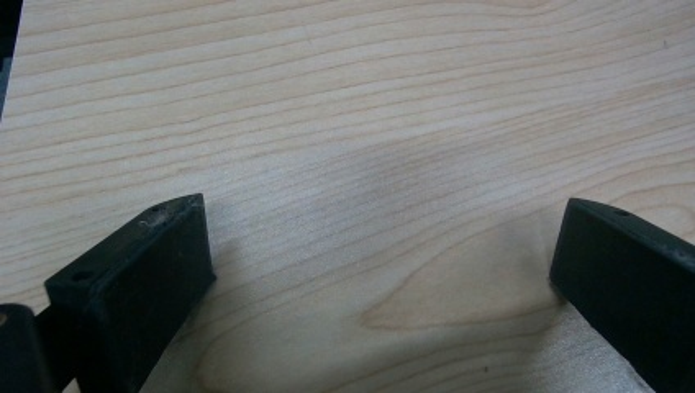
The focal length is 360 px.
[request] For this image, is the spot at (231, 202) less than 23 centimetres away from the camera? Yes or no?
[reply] Yes.
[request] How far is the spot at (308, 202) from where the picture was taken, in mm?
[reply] 105 millimetres.
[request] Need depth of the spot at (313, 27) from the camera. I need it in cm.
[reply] 13.6 centimetres.
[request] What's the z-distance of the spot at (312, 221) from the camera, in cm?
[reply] 10.2 centimetres.
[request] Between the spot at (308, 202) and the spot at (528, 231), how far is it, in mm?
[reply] 63 millimetres.
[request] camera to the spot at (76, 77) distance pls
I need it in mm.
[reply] 125 millimetres.
